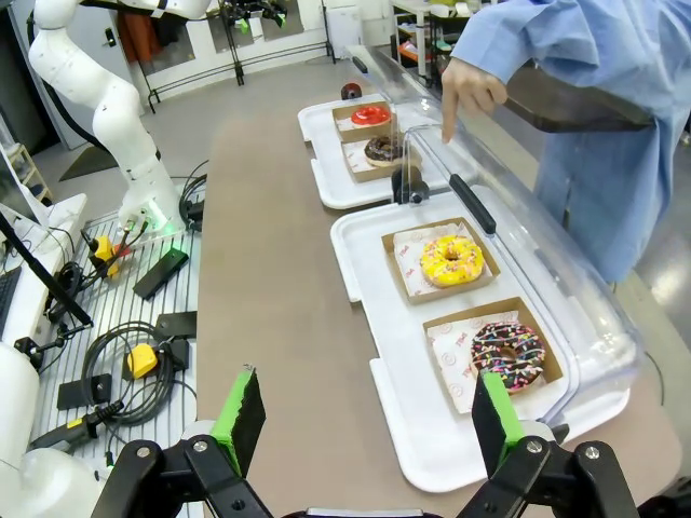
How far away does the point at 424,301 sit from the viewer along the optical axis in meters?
0.55

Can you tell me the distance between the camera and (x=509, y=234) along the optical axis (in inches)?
13.84

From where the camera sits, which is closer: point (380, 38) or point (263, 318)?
point (263, 318)

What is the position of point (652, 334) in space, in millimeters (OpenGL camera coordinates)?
(1321, -283, -1302)

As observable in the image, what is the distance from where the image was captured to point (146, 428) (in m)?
0.61

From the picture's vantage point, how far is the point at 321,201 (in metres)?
0.74

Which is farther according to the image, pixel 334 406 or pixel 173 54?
pixel 173 54

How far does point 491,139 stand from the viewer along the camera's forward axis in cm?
228.4

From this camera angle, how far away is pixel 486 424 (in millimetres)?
116

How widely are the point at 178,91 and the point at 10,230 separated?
425.5 centimetres

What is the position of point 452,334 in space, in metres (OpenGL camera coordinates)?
(0.140, -0.086, -0.495)

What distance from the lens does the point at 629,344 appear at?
0.29 meters

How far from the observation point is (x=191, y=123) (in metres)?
3.30

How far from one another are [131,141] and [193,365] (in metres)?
0.54

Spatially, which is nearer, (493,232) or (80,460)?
(493,232)

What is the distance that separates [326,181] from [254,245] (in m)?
0.20

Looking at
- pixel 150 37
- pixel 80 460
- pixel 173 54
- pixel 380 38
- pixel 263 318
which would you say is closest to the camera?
pixel 80 460

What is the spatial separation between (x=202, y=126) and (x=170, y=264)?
9.139 ft

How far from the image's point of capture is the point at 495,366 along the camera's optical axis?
42.1 centimetres

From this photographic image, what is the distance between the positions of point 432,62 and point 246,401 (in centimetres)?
360.2

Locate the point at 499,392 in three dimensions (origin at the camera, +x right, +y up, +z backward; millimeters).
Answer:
(50, -40, -116)

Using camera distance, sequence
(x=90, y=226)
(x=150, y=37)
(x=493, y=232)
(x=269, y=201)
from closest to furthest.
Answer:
(x=493, y=232)
(x=269, y=201)
(x=90, y=226)
(x=150, y=37)

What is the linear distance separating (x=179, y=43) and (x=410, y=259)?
432.5 cm
